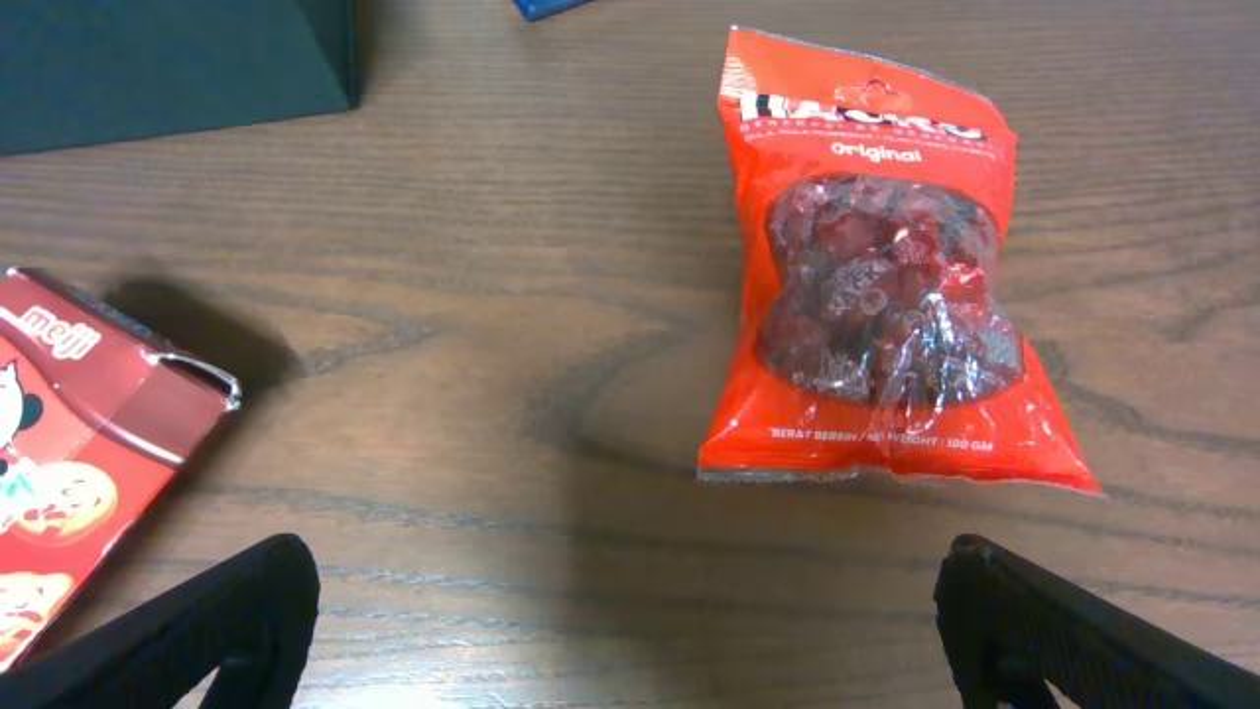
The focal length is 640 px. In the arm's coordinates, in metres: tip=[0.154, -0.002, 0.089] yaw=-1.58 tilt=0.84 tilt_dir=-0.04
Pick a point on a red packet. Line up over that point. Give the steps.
Red packet: pixel (111, 402)
Spot straight below the gripper: (614, 606)
Error right in the image ≈ -0.131 m
Error up in the image ≈ 0.046 m
Image right, in the arm's axes = (cos(yaw), sin(yaw)) = (cos(-1.58), sin(-1.58)) = (-0.009, -1.000)
Image up, in the arm's axes = (-sin(yaw), cos(yaw)) = (1.000, -0.009)
Move = error right × image right + error up × image up = -0.131 × (-0.009, -1.000) + 0.046 × (1.000, -0.009) = (0.047, 0.131) m
Goal = tip + move = (0.154, -0.002) + (0.047, 0.131) = (0.201, 0.129) m
Distance to move = √(0.047² + 0.131²) = 0.139 m
Lined up before moving (within 0.02 m)? 0.139 ≥ 0.02, so no
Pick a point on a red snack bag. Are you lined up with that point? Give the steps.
Red snack bag: pixel (890, 381)
Spot straight below the gripper: (614, 606)
Error right in the image ≈ 0.077 m
Error up in the image ≈ 0.059 m
Image right, in the arm's axes = (cos(yaw), sin(yaw)) = (cos(-1.58), sin(-1.58)) = (-0.009, -1.000)
Image up, in the arm's axes = (-sin(yaw), cos(yaw)) = (1.000, -0.009)
Move = error right × image right + error up × image up = 0.077 × (-0.009, -1.000) + 0.059 × (1.000, -0.009) = (0.058, -0.078) m
Goal = tip + move = (0.154, -0.002) + (0.058, -0.078) = (0.212, -0.080) m
Distance to move = √(0.058² + (-0.078)²) = 0.097 m
Lined up (within 0.02 m)? 0.097 ≥ 0.02, so no
